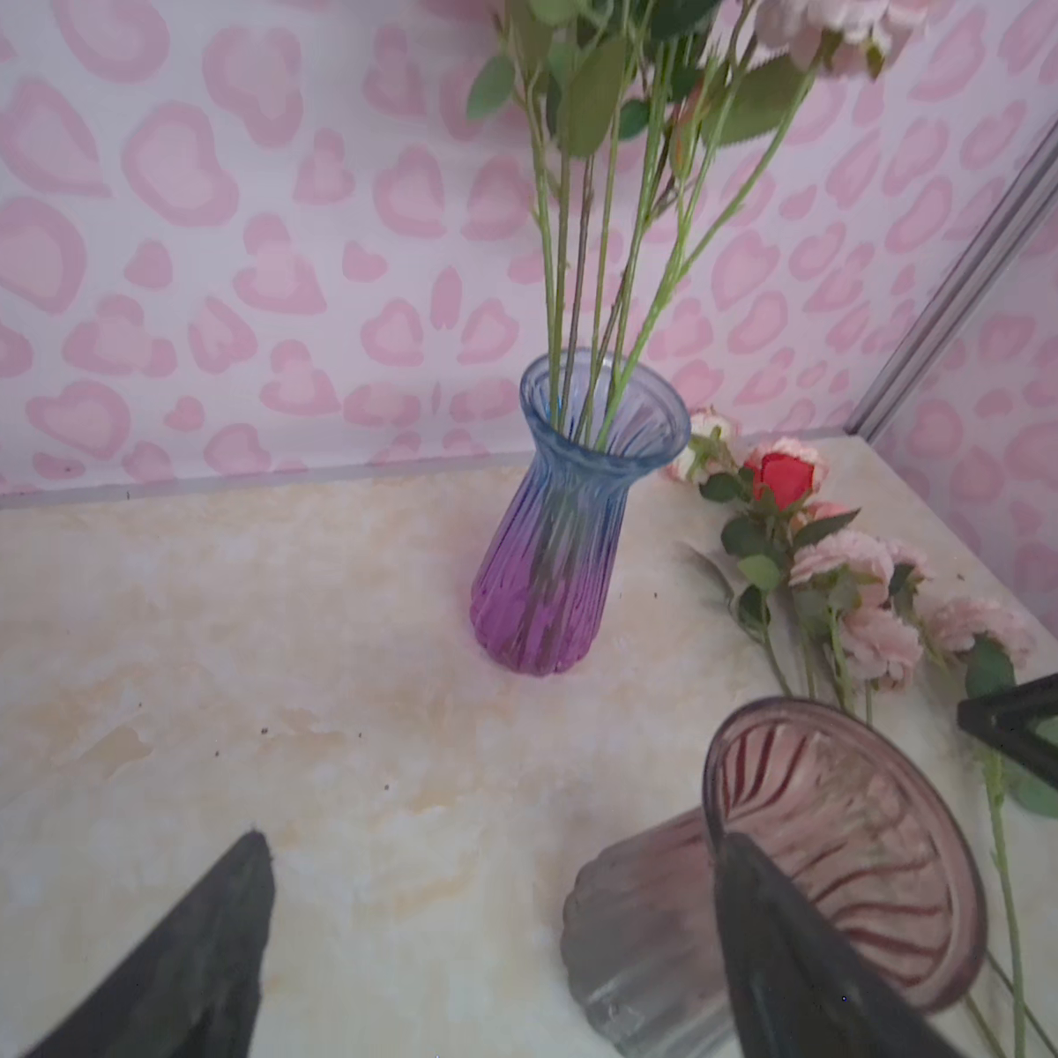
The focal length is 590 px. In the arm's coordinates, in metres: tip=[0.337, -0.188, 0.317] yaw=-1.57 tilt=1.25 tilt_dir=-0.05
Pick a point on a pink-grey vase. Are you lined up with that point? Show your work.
Pink-grey vase: pixel (847, 825)
Spot straight below the gripper: below the picture
Gap right in the picture ≈ 0.168 m
Gap up in the picture ≈ 0.057 m
Picture right, in the arm's axes = (cos(yaw), sin(yaw)) = (cos(-1.57), sin(-1.57)) = (0.001, -1.000)
Picture up, in the arm's axes = (-sin(yaw), cos(yaw)) = (1.000, 0.001)
Move = gap right * picture right + gap up * picture up = 0.168 * (0.001, -1.000) + 0.057 * (1.000, 0.001) = (0.057, -0.168) m
Target = tip + move = (0.337, -0.188) + (0.057, -0.168) = (0.394, -0.356) m
Distance to move = sqrt(0.057^2 + (-0.168)^2) = 0.177 m
Lined up (within 0.02 m)? 0.177 >= 0.02, so no
